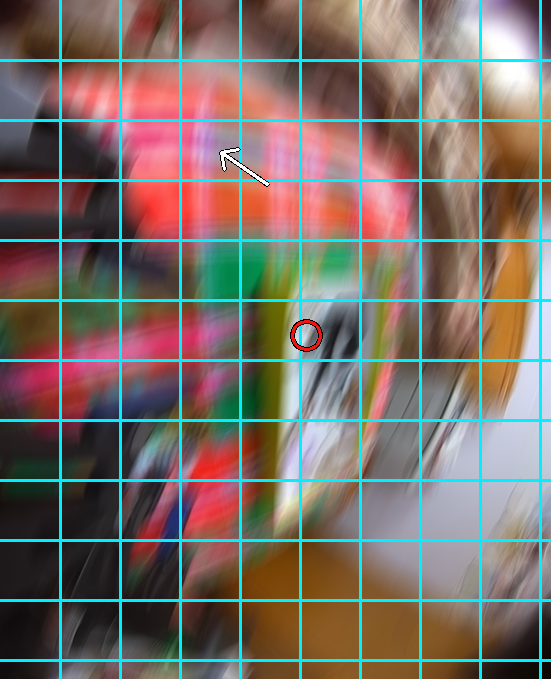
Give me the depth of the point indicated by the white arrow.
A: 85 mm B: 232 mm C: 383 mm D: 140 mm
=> D: 140 mm
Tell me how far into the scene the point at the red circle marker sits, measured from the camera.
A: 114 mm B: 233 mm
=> B: 233 mm
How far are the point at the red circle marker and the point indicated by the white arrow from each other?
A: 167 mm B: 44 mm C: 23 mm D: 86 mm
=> A: 167 mm
